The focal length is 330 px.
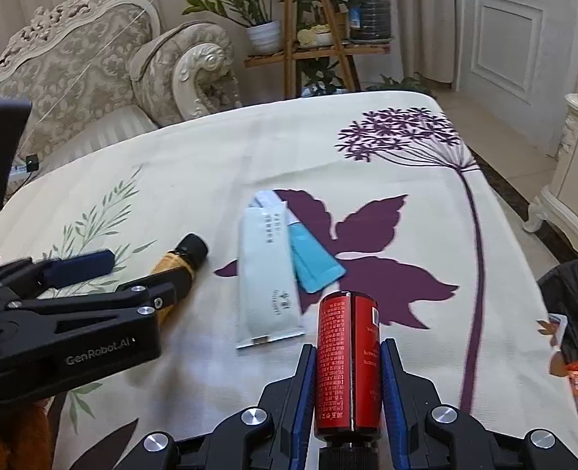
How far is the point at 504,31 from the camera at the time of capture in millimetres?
1193

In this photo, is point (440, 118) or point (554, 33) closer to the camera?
point (440, 118)

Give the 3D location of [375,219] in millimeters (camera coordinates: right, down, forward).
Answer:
(54, -10, 202)

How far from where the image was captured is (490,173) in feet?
3.849

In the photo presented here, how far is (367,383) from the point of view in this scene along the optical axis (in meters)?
0.095

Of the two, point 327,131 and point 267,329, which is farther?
point 327,131

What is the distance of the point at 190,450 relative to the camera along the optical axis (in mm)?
69

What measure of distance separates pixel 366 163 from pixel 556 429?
0.218m

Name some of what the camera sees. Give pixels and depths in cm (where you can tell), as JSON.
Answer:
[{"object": "armchair", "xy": [94, 59]}, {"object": "red bottle", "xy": [346, 319], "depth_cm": 11.0}, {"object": "amber bottle", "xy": [184, 256], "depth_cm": 19.6}, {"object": "plant stand", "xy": [311, 21], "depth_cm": 109.7}, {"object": "blue packet", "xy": [314, 261], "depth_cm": 18.5}, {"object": "pale green sachet", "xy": [267, 283], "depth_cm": 17.3}]

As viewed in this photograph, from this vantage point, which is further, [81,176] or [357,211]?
[81,176]

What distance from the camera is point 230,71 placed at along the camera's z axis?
1.174m

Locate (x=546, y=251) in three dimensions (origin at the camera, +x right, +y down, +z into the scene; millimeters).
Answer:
(846, 31, 841)

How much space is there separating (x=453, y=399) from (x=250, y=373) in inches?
3.77

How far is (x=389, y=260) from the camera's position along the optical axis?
6.93 inches

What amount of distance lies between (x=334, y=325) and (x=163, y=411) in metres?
0.107

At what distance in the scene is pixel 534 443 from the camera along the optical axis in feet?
0.154

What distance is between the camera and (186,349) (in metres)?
0.167

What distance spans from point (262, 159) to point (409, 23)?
1918 mm
